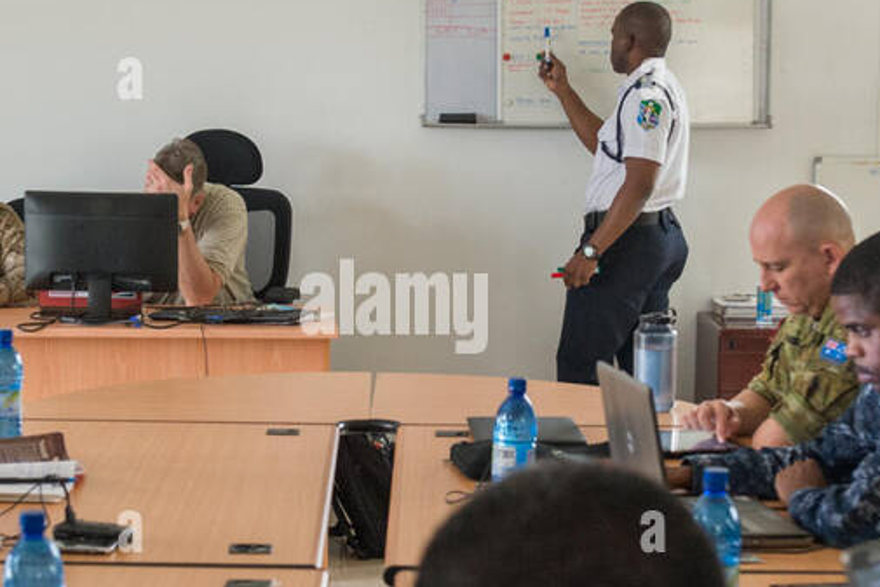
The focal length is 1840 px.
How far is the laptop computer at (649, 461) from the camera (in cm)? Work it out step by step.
Edges: (600, 365), (797, 550)
Physical size: about 43.3 cm
Apparent size = sqrt((797 - 600)^2 + (550 - 365)^2) = 270 px
Depth = focal length * physical size / apparent size = 1840 * 43.3 / 270 = 295.1 cm
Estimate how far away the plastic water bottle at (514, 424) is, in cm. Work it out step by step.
Edges: (512, 378), (506, 477)
Physical size: about 18.7 cm
Apparent size = sqrt((512 - 506)^2 + (477 - 378)^2) = 99 px
Depth = focal length * physical size / apparent size = 1840 * 18.7 / 99 = 347.6 cm
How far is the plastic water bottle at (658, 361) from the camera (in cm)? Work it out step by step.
Edges: (664, 308), (659, 413)
Physical size: about 25.7 cm
Apparent size = sqrt((664 - 659)^2 + (413 - 308)^2) = 105 px
Depth = focal length * physical size / apparent size = 1840 * 25.7 / 105 = 450.4 cm
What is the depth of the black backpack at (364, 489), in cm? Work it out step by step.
Edges: (369, 419), (354, 557)
Physical size: about 34.7 cm
Apparent size = sqrt((369 - 354)^2 + (557 - 419)^2) = 139 px
Depth = focal length * physical size / apparent size = 1840 * 34.7 / 139 = 459.3 cm
